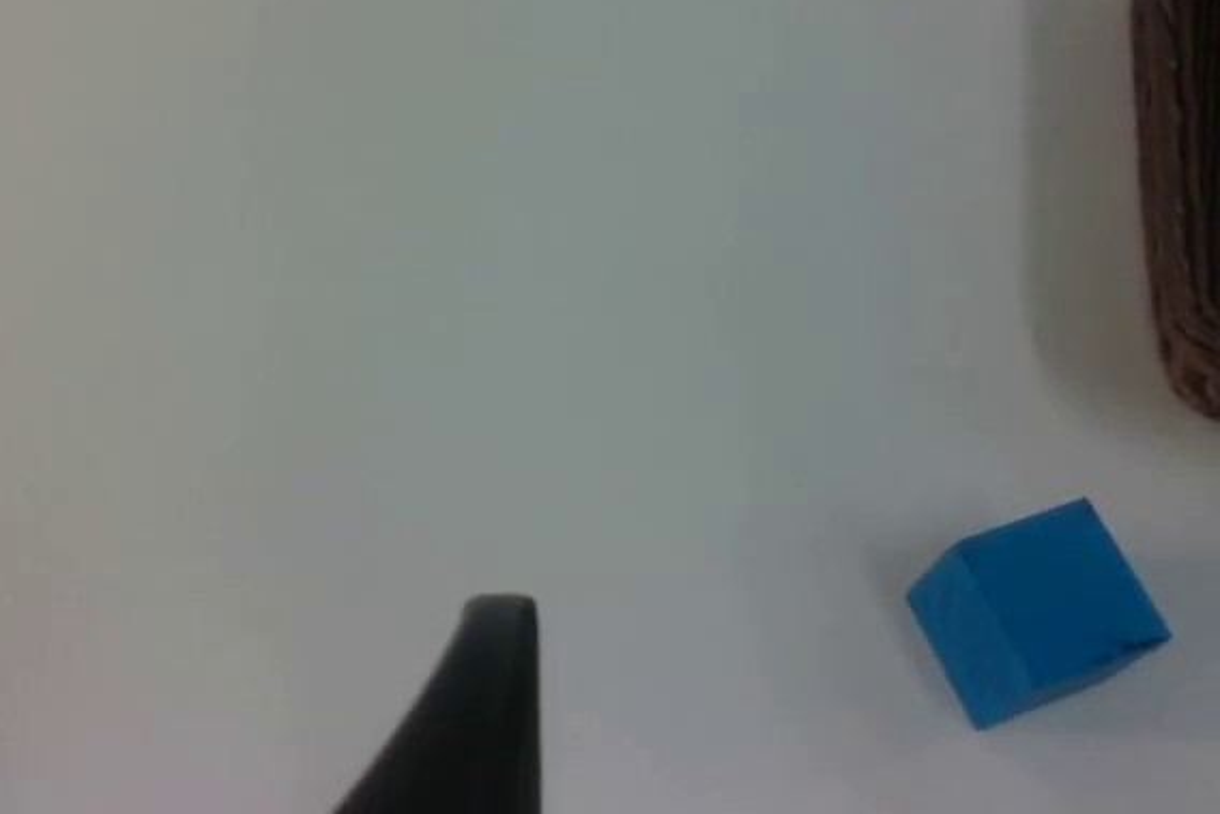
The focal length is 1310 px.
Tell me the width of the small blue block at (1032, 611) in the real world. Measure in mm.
66 millimetres

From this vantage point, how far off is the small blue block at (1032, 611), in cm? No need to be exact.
40 centimetres

